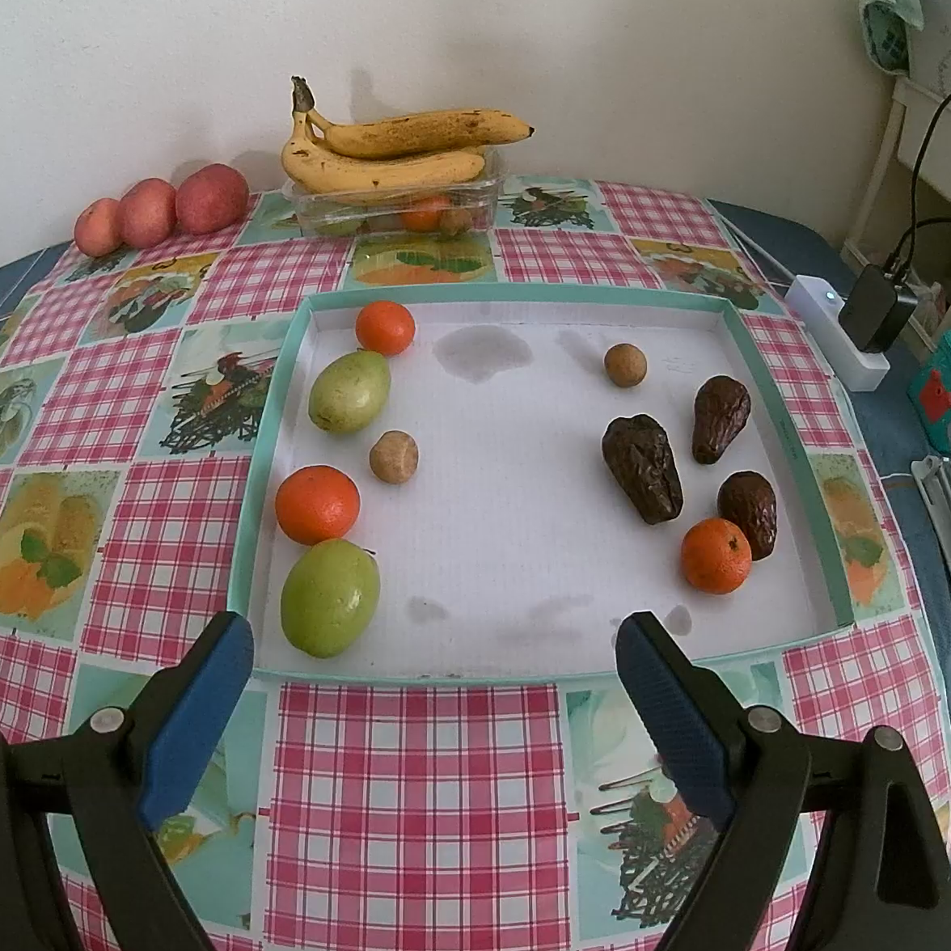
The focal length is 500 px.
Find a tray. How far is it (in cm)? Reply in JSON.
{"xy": [512, 552], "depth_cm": 23.2}
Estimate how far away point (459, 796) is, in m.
0.174
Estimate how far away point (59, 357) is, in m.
0.345
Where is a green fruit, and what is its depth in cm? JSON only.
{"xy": [332, 585], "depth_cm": 19.2}
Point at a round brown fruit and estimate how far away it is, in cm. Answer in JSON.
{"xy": [395, 457], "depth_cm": 24.1}
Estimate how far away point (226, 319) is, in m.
0.339
